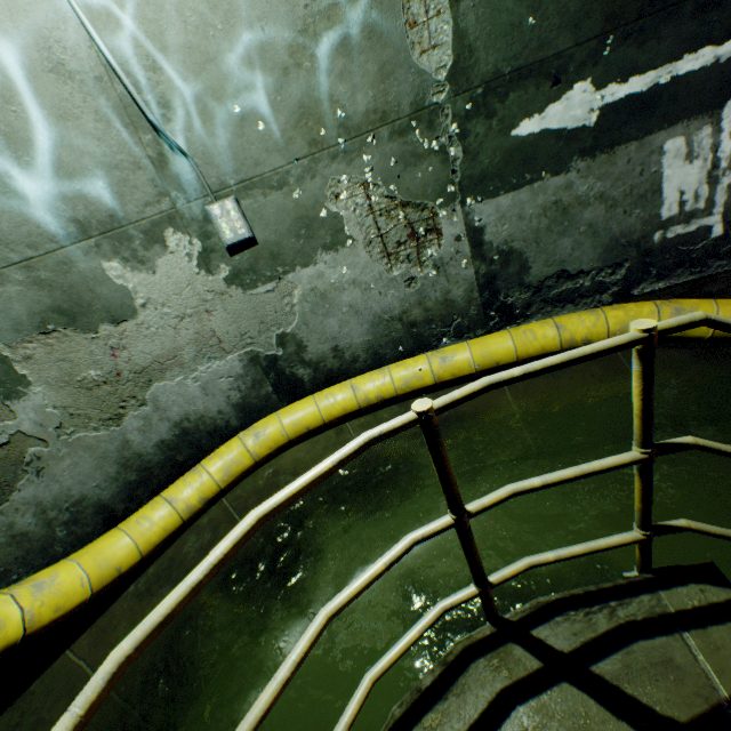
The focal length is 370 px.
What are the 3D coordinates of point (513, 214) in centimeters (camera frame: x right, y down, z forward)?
(157, -160, 387)

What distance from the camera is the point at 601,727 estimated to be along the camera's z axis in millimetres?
1297

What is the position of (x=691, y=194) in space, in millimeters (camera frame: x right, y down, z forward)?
(3307, -1732, 3707)

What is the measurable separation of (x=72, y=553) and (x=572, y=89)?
624 centimetres

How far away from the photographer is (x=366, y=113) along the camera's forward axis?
3.36m

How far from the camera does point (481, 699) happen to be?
147 cm

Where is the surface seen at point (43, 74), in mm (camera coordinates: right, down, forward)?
(-2153, -1946, 2447)

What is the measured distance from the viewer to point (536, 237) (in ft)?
13.0

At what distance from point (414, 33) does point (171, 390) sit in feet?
13.0

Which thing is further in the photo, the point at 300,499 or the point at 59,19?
the point at 300,499

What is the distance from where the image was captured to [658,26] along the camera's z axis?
305 cm

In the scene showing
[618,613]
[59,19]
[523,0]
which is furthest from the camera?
[523,0]

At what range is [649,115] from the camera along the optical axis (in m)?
3.39

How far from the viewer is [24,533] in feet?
10.2

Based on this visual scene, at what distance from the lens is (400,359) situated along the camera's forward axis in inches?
185

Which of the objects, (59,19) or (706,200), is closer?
(59,19)

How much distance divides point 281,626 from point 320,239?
364 cm

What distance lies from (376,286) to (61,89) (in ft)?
9.80

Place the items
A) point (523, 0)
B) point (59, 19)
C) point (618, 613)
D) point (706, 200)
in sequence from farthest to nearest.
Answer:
point (706, 200), point (523, 0), point (59, 19), point (618, 613)

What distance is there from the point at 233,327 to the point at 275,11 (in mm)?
2688

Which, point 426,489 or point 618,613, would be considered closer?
point 618,613

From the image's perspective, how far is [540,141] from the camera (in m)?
3.53

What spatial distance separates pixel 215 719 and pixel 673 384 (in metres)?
4.85
